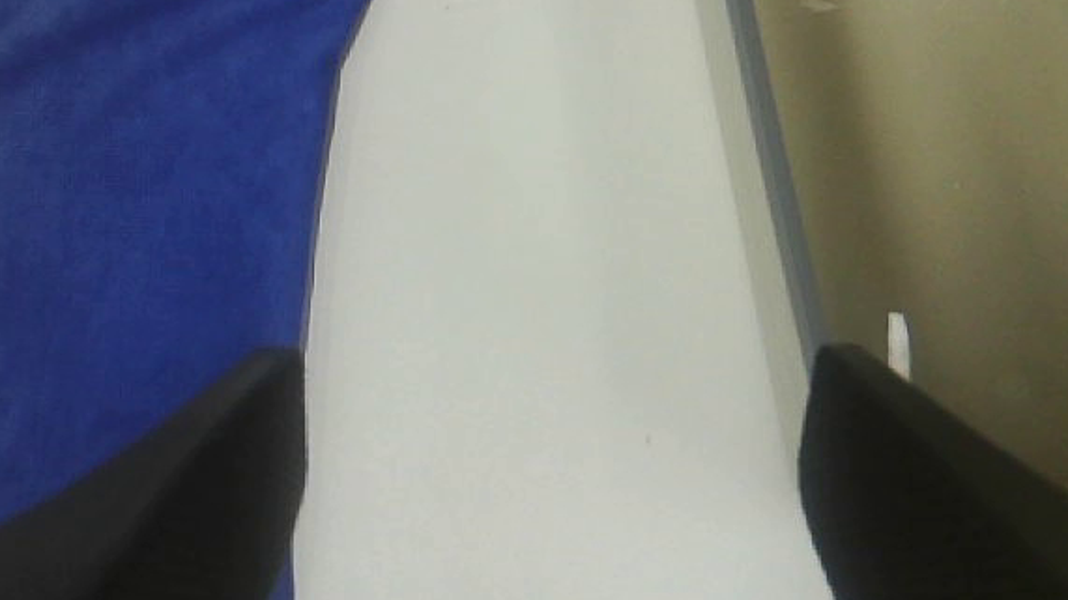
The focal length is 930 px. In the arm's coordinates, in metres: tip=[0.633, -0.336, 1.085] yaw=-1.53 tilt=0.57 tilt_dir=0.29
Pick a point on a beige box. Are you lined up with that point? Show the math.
Beige box: at (926, 129)
Spot straight below the gripper: (647, 361)
Gap right in the picture ≈ 0.145 m
Gap up in the picture ≈ 0.117 m
Picture right, in the arm's axes = (cos(yaw), sin(yaw)) = (cos(-1.53), sin(-1.53)) = (0.041, -0.999)
Picture up, in the arm's axes = (-sin(yaw), cos(yaw)) = (0.999, 0.041)
Move = gap right × picture right + gap up × picture up = 0.145 × (0.041, -0.999) + 0.117 × (0.999, 0.041) = (0.123, -0.140) m
Target = tip + move = (0.633, -0.336) + (0.123, -0.140) = (0.756, -0.476) m
Distance to move = √(0.123² + (-0.140)²) = 0.186 m
Lined up (within 0.02 m)? 0.186 ≥ 0.02, so no
